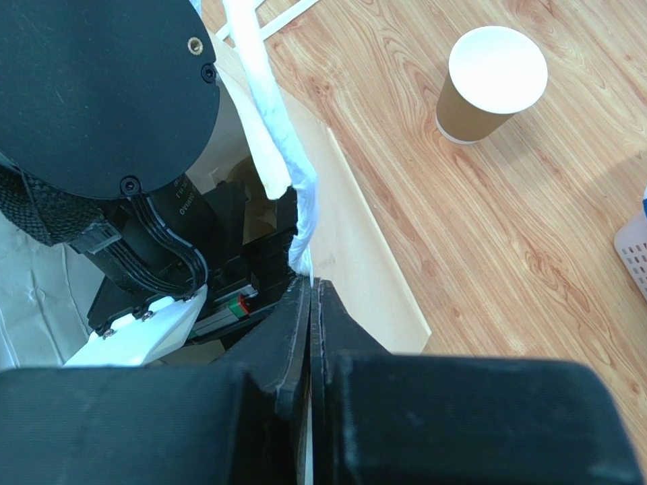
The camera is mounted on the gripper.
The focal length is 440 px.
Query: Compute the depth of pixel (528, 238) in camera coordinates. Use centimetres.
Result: 45.3 centimetres.
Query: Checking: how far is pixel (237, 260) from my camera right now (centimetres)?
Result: 18.8 centimetres.
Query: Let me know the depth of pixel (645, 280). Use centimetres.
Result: 42.0 centimetres.
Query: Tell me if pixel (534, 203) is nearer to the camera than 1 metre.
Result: Yes.
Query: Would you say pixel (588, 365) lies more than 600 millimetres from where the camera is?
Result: No.
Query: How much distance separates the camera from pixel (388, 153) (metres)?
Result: 0.467 metres.
